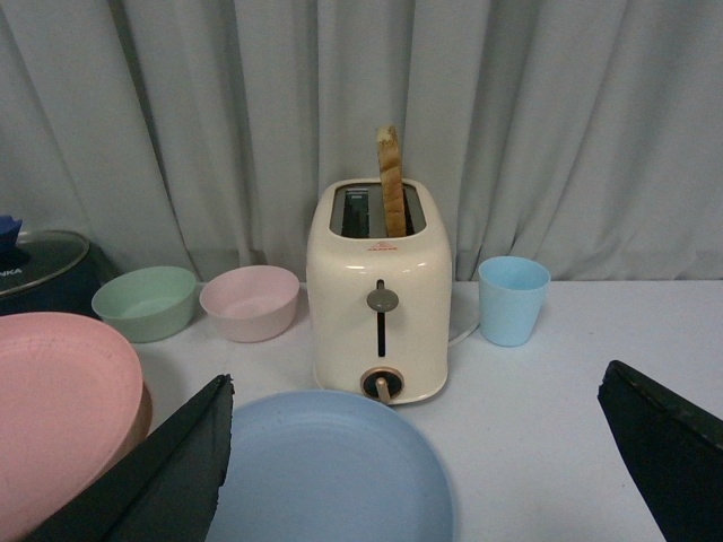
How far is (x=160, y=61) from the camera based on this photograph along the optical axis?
47.4 cm

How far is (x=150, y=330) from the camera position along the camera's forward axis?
1.702ft

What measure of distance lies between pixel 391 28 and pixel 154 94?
267mm

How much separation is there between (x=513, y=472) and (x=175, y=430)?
1.174 ft

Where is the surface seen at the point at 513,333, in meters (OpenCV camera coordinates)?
(0.168, 0.063, 0.498)

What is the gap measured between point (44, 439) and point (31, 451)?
0.042 ft

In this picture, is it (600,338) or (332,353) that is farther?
(600,338)

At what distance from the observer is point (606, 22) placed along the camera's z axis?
42.8 cm

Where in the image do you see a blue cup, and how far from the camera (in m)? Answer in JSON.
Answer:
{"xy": [512, 298], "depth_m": 0.470}

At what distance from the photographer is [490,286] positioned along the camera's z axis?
1.572 ft

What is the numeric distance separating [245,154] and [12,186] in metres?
0.30

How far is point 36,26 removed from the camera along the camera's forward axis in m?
0.44

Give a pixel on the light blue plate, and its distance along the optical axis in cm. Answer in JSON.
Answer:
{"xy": [328, 469], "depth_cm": 37.0}

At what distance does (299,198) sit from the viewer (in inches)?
21.40

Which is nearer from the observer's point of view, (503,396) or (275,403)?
(275,403)

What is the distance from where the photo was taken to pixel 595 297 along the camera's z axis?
0.59 metres

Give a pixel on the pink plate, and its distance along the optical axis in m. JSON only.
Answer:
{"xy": [57, 407], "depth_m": 0.432}

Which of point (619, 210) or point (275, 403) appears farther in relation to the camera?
point (619, 210)

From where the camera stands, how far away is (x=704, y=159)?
512 millimetres

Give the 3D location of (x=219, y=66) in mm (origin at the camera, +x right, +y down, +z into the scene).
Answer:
(-147, -218, 462)
